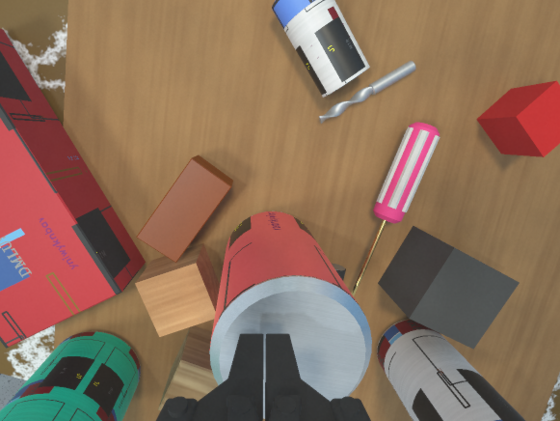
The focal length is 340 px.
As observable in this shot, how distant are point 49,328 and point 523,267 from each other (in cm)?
37.0

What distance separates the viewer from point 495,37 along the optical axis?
0.235 m

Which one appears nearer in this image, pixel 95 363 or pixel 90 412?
pixel 90 412

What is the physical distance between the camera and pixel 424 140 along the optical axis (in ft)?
0.731

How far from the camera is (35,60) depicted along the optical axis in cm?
21.1

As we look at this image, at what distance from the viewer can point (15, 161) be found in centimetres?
17.4

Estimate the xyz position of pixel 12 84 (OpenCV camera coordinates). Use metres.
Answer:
(-0.149, -0.070, 0.185)

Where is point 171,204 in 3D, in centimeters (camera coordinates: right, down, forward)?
(-6.7, -0.4, 20.5)

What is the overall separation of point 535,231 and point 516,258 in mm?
25

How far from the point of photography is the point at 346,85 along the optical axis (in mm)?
231

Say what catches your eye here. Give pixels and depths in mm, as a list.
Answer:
- block (185, 208): 207 mm
- battery (319, 34): 192 mm
- cube (179, 291): 210 mm
- screwdriver (403, 180): 227 mm
- can (290, 302): 128 mm

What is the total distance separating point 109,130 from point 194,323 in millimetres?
138

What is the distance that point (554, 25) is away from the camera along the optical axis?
0.237m

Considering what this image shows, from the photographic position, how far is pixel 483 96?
24.3 cm

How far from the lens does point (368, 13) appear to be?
0.731 ft

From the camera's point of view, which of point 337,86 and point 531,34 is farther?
point 531,34

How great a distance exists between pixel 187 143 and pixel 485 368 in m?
0.305

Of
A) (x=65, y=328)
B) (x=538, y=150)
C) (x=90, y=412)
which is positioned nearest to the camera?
(x=90, y=412)
